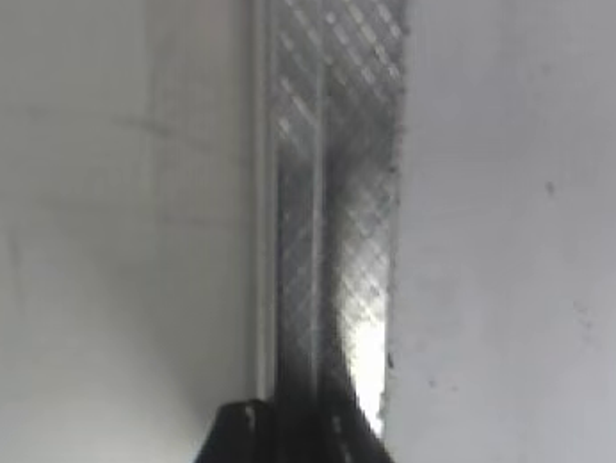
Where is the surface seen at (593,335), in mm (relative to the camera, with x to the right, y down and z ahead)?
(40, 15, 125)

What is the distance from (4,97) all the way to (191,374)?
4.4 cm

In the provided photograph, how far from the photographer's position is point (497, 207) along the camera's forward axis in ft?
0.380

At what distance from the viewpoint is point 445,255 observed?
0.117 meters

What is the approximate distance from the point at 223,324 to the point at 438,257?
0.030m

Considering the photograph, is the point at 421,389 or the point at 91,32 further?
the point at 421,389

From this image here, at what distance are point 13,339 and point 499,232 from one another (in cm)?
6.5

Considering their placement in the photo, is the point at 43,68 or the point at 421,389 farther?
the point at 421,389

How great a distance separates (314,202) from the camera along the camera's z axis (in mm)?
111

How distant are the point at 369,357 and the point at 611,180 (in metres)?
0.039

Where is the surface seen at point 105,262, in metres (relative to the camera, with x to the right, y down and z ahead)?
(-0.026, 0.004, 0.112)

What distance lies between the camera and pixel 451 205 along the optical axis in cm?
11.5

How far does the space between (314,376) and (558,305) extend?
35 mm

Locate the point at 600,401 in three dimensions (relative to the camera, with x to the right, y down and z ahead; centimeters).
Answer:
(4.2, 2.5, 13.0)

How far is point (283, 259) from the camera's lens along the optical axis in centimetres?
11.3

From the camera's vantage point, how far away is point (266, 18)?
105 millimetres

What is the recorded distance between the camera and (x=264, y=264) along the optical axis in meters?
0.115

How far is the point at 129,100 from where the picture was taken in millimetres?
106

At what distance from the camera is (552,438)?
0.426 feet
